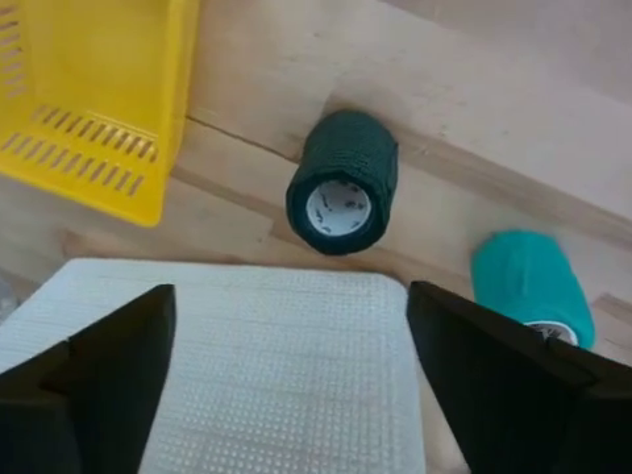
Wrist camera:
Q1. Would the teal roll located at x=529, y=285 have to move leftward in the image to sit directly above or below the dark bandage roll located at x=341, y=198? Return JSON.
A1. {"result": "yes"}

Q2. Is it true that the teal roll located at x=529, y=285 is anywhere but the left half of the image? Return JSON.
A2. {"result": "yes"}

Q3. Using clock directions with 12 straight ahead, is the small yellow basket located at x=52, y=91 nearer 3 o'clock or 9 o'clock for someone in front of the camera facing it? Return JSON.
A3. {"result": "3 o'clock"}

Q4. Swinging the camera right or left would put the small yellow basket located at x=52, y=91 farther from the centre of view. Which is it? Return JSON.
A4. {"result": "right"}

